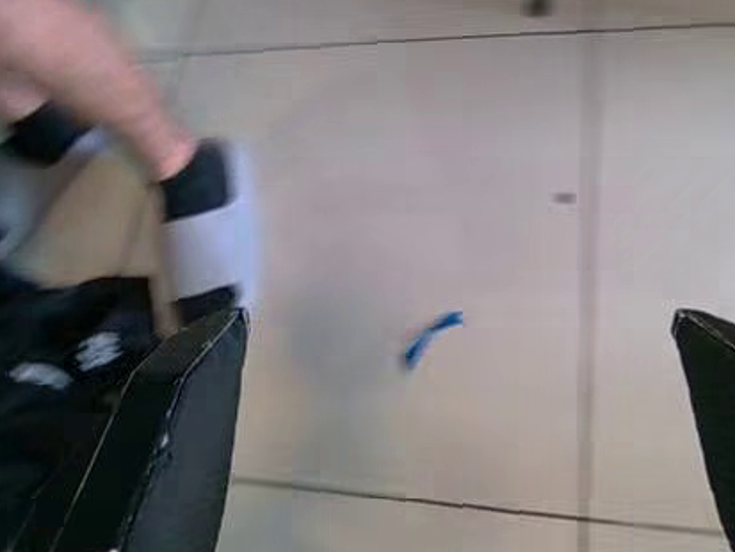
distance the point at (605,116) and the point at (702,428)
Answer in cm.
approx. 82.3 cm
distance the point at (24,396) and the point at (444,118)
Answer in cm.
approx. 59.2 cm
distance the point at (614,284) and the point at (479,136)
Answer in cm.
approx. 24.9 cm
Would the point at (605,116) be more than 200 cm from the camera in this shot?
no
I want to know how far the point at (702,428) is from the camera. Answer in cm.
approx. 10.4 cm
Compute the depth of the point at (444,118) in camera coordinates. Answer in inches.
approx. 35.9 in
